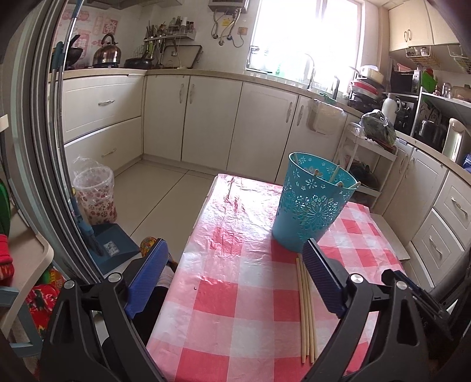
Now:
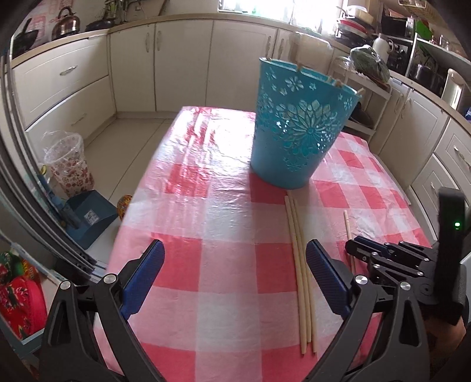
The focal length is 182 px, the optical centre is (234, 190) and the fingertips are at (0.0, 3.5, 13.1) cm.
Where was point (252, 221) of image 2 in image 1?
[272, 275]
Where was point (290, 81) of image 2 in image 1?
[309, 181]
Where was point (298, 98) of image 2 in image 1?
[312, 193]
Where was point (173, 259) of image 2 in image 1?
[217, 296]
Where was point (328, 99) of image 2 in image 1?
[332, 194]
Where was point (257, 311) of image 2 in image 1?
[273, 333]
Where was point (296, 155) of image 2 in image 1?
[307, 230]
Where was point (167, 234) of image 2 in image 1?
[213, 278]
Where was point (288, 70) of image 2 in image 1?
[308, 173]
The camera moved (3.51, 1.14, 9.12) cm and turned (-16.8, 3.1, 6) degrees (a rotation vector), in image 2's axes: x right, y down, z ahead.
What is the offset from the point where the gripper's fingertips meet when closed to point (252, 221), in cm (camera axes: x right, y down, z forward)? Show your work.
Match in image 1: (272, 275)
Lens distortion: too large to triangulate
Depth by eye ≈ 20.9 cm
Right of the camera = (x - centre x) * depth / focal length = (252 - 234) * 20.9 / 182 = 2.1 cm
Down from the camera = (y - centre y) * depth / focal length = (221 - 190) * 20.9 / 182 = 3.6 cm
From the fingertips = (right, down, depth) - fingertips = (2.1, 3.6, 20.9) - (0.0, 3.5, 13.1) = (2.1, 0.1, 7.8) cm
Between the fingers? no
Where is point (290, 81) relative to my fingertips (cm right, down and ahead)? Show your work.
Match in image 1: (309, 181)
Lens distortion: too large to triangulate
Depth by eye ≈ 14.8 cm
Right of the camera ≈ 5.5 cm
Down from the camera ≈ -10.7 cm
From the fingertips = (right, down, depth) - fingertips = (5.5, -10.7, 14.8) - (0.0, 3.5, 13.1) = (5.5, -14.2, 1.7) cm
Between the fingers? no
